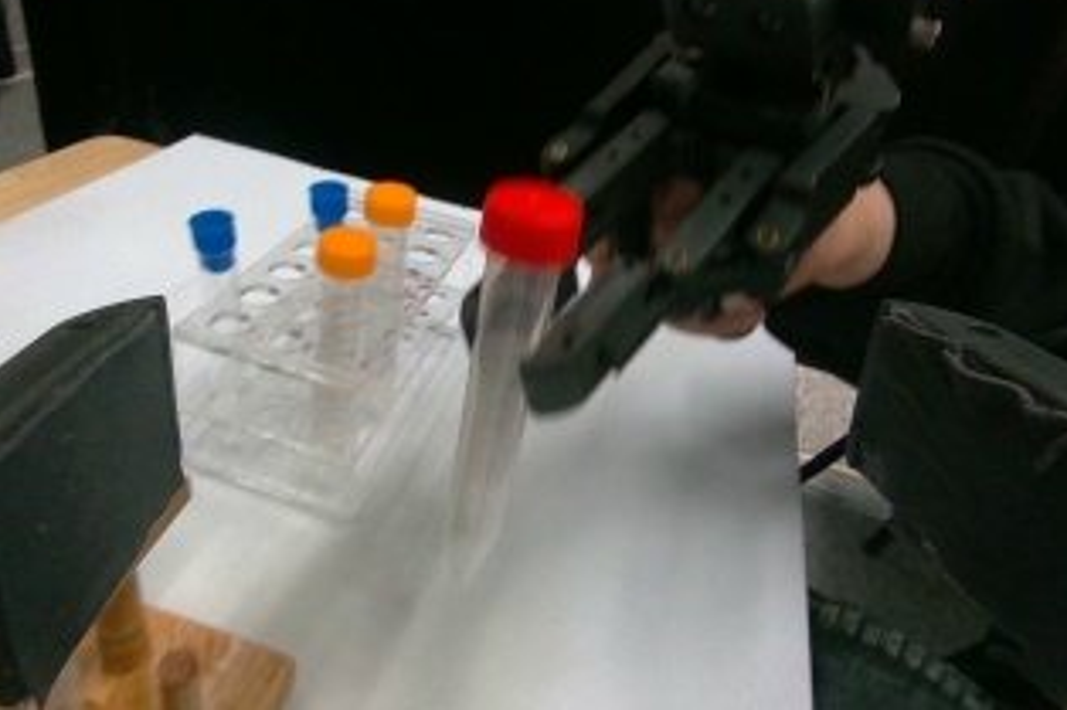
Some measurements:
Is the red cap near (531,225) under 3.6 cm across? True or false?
true

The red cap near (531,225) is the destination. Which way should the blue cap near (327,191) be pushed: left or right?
right

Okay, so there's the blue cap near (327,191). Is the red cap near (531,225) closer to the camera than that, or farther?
closer

